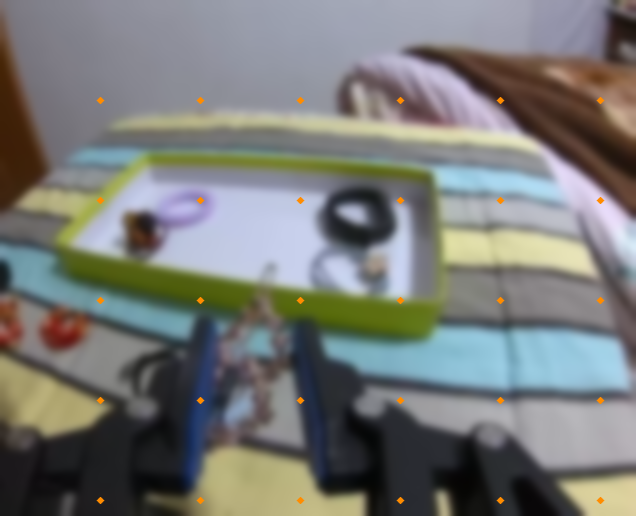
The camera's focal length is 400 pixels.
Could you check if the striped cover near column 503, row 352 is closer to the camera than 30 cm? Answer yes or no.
Yes.
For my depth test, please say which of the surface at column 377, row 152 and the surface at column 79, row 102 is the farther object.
In terms of distance to the camera, between the surface at column 377, row 152 and the surface at column 79, row 102 the larger belongs to the surface at column 79, row 102.
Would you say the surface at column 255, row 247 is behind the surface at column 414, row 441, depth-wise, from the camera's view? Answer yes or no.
Yes.
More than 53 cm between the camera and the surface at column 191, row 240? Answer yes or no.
No.
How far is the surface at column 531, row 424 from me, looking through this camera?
The range from the camera to the surface at column 531, row 424 is 19.1 cm.
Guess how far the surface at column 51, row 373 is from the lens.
The surface at column 51, row 373 appears at a camera distance of 21.3 cm.
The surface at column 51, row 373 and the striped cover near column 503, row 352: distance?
Taking depth into account, the surface at column 51, row 373 and the striped cover near column 503, row 352 are 28.8 cm apart.
